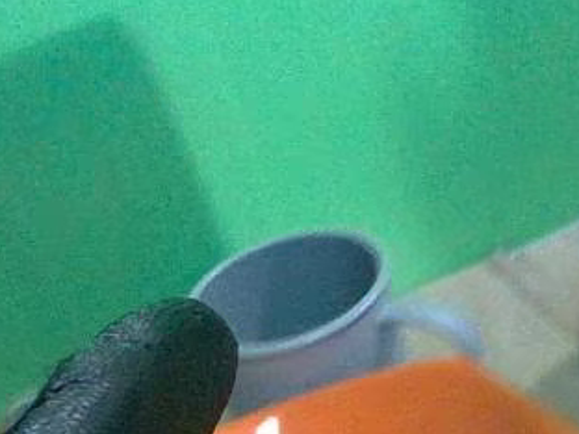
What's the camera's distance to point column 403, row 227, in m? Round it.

0.39

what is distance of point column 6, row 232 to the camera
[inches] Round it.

13

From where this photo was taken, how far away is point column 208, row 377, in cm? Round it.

9

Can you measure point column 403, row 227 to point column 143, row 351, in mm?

321

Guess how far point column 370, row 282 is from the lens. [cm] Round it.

31

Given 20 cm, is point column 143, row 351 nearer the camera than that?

Yes.

